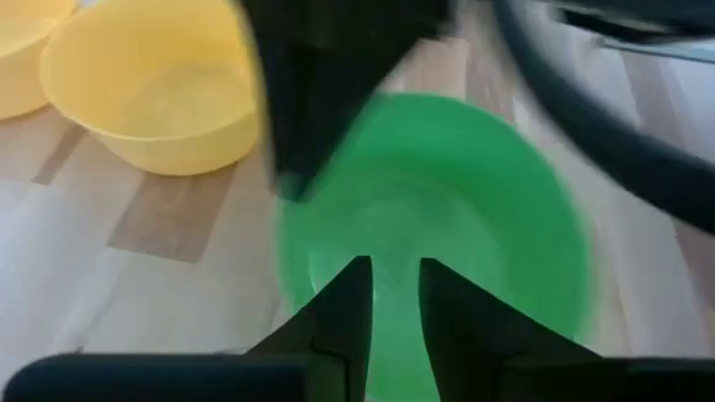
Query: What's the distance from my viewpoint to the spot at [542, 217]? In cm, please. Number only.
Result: 17.7
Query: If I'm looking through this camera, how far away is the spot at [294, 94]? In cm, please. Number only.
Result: 12.3
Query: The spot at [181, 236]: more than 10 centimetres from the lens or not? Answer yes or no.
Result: yes
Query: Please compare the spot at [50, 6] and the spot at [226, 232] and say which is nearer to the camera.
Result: spot at [226, 232]
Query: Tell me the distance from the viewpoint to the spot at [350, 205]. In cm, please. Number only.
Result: 20.0
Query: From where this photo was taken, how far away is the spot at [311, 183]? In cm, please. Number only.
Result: 13.9
